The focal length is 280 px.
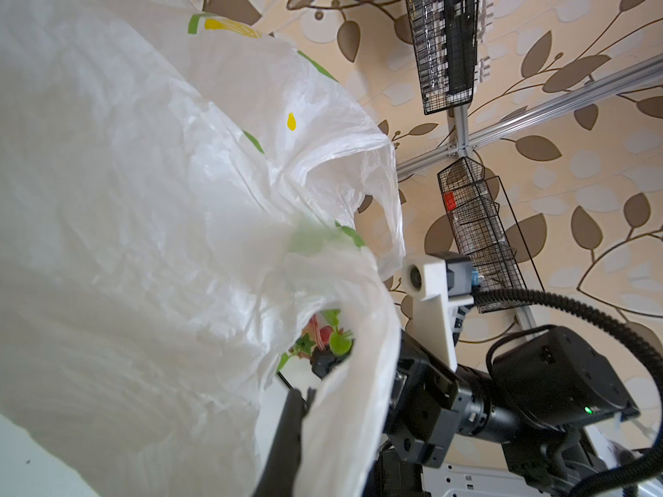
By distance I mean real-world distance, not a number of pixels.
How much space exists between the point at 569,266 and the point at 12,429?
3.289 ft

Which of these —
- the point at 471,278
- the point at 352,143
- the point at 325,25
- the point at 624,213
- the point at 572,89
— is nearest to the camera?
the point at 352,143

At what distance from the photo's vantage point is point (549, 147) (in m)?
0.854

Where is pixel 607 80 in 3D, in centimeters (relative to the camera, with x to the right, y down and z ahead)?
(73.1, -42.1, 81.1)

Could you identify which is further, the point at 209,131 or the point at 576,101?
the point at 576,101

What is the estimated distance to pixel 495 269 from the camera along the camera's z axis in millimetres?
750

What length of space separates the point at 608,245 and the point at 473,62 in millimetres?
570

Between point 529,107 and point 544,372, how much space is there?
897 millimetres

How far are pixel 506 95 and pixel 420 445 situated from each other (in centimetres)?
90.8

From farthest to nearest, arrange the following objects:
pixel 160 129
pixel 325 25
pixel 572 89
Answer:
pixel 572 89
pixel 325 25
pixel 160 129

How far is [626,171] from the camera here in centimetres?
76.8

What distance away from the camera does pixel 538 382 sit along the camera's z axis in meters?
0.228

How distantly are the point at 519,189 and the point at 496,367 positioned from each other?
75.7 cm

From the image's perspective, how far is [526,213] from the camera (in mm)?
826

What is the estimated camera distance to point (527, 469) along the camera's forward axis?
10.29 inches

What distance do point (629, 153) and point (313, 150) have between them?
98.3cm

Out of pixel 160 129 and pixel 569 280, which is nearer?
pixel 160 129

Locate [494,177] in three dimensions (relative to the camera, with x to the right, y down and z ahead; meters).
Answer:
(0.485, -0.201, 0.882)

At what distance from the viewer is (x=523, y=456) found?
26.6cm

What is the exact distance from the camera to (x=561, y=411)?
0.219 meters

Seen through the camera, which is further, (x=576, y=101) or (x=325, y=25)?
(x=576, y=101)

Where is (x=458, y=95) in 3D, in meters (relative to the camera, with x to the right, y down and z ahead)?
(0.241, -0.276, 0.559)

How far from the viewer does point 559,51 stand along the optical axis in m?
0.721
